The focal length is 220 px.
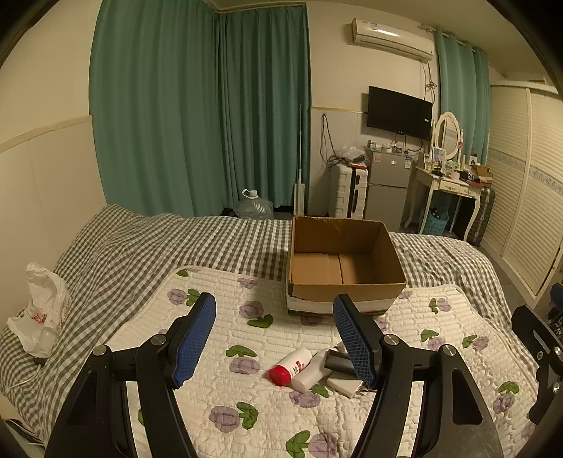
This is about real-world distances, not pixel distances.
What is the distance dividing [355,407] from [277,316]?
0.228 meters

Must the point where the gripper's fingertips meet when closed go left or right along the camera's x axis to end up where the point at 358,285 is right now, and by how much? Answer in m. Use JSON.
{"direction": "right", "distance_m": 0.140}

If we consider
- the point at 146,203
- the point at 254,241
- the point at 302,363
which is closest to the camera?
the point at 302,363

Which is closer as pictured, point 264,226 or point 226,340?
point 226,340

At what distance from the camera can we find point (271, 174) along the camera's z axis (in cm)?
223.8

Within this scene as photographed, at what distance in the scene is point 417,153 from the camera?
1720 millimetres

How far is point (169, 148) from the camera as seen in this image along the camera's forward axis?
1.231 meters

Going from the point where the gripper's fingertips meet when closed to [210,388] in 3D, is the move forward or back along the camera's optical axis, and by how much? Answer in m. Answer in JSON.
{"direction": "forward", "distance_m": 0.138}

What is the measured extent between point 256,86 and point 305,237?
199.9cm

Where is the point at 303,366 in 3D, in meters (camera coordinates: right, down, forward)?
(0.048, 0.201, 0.306)

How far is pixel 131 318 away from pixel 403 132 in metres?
2.356

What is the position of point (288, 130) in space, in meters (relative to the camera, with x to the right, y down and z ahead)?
(0.151, -1.107, 1.982)

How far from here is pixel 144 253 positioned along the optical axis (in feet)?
1.672

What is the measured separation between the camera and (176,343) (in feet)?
0.236

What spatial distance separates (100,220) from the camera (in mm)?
655

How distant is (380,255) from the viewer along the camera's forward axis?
45.8 cm

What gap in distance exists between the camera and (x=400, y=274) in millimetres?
360

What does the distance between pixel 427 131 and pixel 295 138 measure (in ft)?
4.588

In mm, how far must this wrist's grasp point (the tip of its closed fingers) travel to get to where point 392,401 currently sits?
94

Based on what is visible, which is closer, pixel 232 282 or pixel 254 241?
pixel 232 282

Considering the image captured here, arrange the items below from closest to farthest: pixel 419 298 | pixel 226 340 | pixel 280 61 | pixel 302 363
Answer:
pixel 302 363 < pixel 226 340 < pixel 419 298 < pixel 280 61

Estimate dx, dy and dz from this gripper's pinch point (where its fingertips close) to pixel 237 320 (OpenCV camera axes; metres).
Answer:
(-0.068, 0.118, 0.264)

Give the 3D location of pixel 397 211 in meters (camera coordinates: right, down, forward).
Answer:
(1.154, -0.272, 1.757)

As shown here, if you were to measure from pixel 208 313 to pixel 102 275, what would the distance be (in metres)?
0.505

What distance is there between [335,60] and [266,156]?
4.171ft

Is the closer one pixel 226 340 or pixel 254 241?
pixel 226 340

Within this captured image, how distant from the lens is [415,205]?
192.4cm
